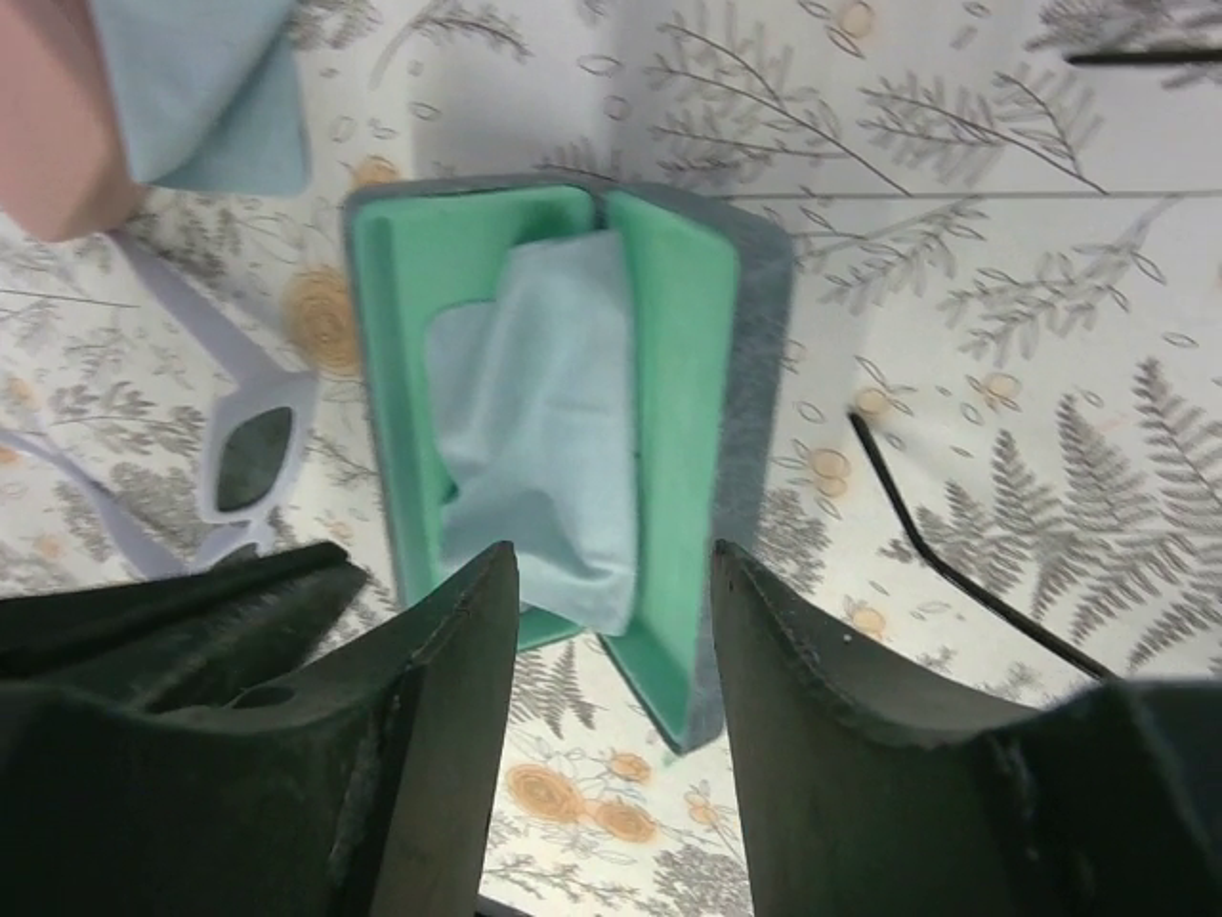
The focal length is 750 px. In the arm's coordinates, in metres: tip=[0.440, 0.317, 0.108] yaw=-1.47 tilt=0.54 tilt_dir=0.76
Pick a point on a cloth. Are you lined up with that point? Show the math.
Cloth: at (531, 367)
Where the gripper would land: (686, 449)
Error right in the image ≈ -0.047 m
Error up in the image ≈ 0.017 m
Image right, in the arm's axes = (cos(yaw), sin(yaw)) = (cos(-1.47), sin(-1.47)) = (0.101, -0.995)
Image up, in the arm's axes = (-sin(yaw), cos(yaw)) = (0.995, 0.101)
Move = error right × image right + error up × image up = -0.047 × (0.101, -0.995) + 0.017 × (0.995, 0.101) = (0.012, 0.048) m
Goal = tip + move = (0.440, 0.317) + (0.012, 0.048) = (0.452, 0.365) m
Length of the move = √(0.012² + 0.048²) = 0.049 m
Lined up (within 0.02 m)? 0.049 ≥ 0.02, so no
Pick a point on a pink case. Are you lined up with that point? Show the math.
Pink case: at (65, 186)
Where the gripper would land: (686, 449)
Error right in the image ≈ -0.207 m
Error up in the image ≈ 0.062 m
Image right, in the arm's axes = (cos(yaw), sin(yaw)) = (cos(-1.47), sin(-1.47)) = (0.101, -0.995)
Image up, in the arm's axes = (-sin(yaw), cos(yaw)) = (0.995, 0.101)
Move = error right × image right + error up × image up = -0.207 × (0.101, -0.995) + 0.062 × (0.995, 0.101) = (0.041, 0.212) m
Goal = tip + move = (0.440, 0.317) + (0.041, 0.212) = (0.481, 0.529) m
Length of the move = √(0.041² + 0.212²) = 0.216 m
Lined up (within 0.02 m)? 0.216 ≥ 0.02, so no
